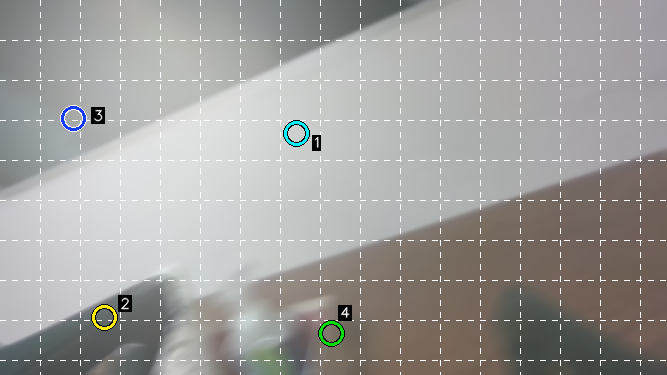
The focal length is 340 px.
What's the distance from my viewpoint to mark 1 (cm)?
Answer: 61.3
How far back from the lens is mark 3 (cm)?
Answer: 79.6
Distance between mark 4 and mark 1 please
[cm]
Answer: 35.8
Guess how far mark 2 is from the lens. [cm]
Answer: 7.0
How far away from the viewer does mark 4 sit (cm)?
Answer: 37.3
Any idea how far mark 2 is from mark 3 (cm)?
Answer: 93.9
